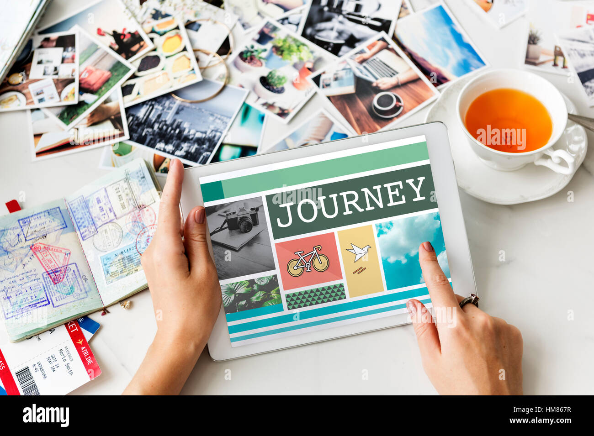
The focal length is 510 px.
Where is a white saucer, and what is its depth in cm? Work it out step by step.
Position in the image: (500, 180)
Edges: (426, 120), (568, 181)
Apparent span = √((568 − 426)² + (181 − 120)²) = 155 px
True span ≈ 14.4 cm
Depth = focal length × true span ÷ apparent span = 510 × 14.4 ÷ 155 = 47.4 cm
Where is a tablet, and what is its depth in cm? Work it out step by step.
Position in the image: (328, 236)
Edges: (219, 279), (457, 188)
Apparent span = √((457 − 219)² + (279 − 188)²) = 255 px
True span ≈ 23.1 cm
Depth = focal length × true span ÷ apparent span = 510 × 23.1 ÷ 255 = 46.2 cm
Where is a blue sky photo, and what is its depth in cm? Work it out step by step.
Position in the image: (439, 41)
Edges: (405, 18), (479, 67)
Apparent span = √((479 − 405)² + (67 − 18)²) = 89 px
True span ≈ 9.3 cm
Depth = focal length × true span ÷ apparent span = 510 × 9.3 ÷ 89 = 53.3 cm
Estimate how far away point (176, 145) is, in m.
0.520
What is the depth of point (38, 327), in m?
0.483
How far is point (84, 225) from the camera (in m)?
0.501
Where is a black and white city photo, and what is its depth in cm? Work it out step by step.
Position in the image: (185, 121)
Edges: (130, 136), (242, 103)
Apparent span = √((242 − 130)² + (136 − 103)²) = 117 px
True span ≈ 12.0 cm
Depth = focal length × true span ÷ apparent span = 510 × 12.0 ÷ 117 = 52.3 cm
